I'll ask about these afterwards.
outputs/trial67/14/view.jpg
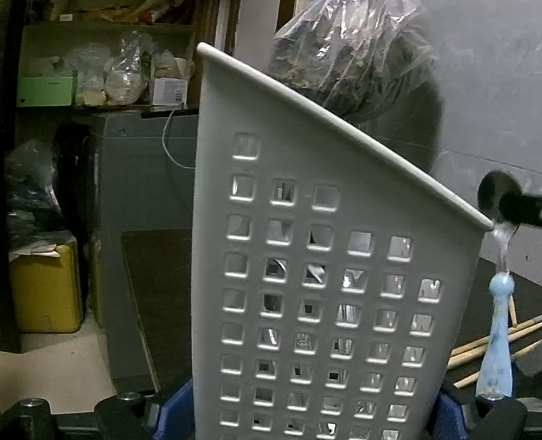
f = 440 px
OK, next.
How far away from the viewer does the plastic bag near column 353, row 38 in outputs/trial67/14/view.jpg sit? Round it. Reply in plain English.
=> Looking through the camera, the plastic bag near column 353, row 38 in outputs/trial67/14/view.jpg is about 55 centimetres away.
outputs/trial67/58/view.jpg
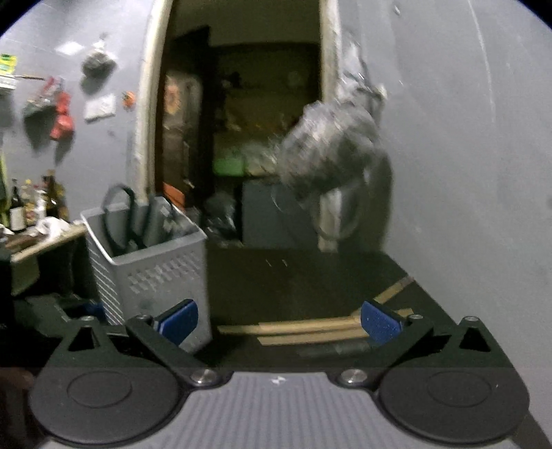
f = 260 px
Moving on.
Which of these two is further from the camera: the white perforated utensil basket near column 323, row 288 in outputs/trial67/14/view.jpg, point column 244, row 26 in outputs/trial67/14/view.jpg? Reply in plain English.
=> Between point column 244, row 26 in outputs/trial67/14/view.jpg and the white perforated utensil basket near column 323, row 288 in outputs/trial67/14/view.jpg, the one that lies farther from the camera is point column 244, row 26 in outputs/trial67/14/view.jpg.
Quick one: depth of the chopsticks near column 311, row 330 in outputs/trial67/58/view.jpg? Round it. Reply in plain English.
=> The camera sees the chopsticks near column 311, row 330 in outputs/trial67/58/view.jpg at a depth of 34 centimetres.
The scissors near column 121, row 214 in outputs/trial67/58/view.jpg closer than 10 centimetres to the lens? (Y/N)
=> N
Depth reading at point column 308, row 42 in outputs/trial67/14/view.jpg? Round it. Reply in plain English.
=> Looking through the camera, point column 308, row 42 in outputs/trial67/14/view.jpg is about 56 centimetres away.
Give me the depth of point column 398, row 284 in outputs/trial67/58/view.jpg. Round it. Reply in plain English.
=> The estimated depth of point column 398, row 284 in outputs/trial67/58/view.jpg from the camera is 47 centimetres.
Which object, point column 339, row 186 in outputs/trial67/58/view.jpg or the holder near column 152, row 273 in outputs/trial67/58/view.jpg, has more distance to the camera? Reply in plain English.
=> Comparing point column 339, row 186 in outputs/trial67/58/view.jpg with the holder near column 152, row 273 in outputs/trial67/58/view.jpg, the object at greater depth is point column 339, row 186 in outputs/trial67/58/view.jpg.
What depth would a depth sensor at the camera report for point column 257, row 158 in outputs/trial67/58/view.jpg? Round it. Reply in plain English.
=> Point column 257, row 158 in outputs/trial67/58/view.jpg has a depth from the camera of 205 centimetres.
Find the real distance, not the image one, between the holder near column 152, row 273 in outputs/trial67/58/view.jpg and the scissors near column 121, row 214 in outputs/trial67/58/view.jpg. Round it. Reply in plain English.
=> The distance from the holder near column 152, row 273 in outputs/trial67/58/view.jpg to the scissors near column 121, row 214 in outputs/trial67/58/view.jpg is 9 centimetres.
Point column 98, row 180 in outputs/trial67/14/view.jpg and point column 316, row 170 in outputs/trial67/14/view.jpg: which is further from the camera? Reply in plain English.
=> For point column 98, row 180 in outputs/trial67/14/view.jpg versus point column 316, row 170 in outputs/trial67/14/view.jpg, the deeper object is point column 98, row 180 in outputs/trial67/14/view.jpg.
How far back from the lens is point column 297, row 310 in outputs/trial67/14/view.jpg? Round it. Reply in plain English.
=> The camera is separated from point column 297, row 310 in outputs/trial67/14/view.jpg by 10 centimetres.
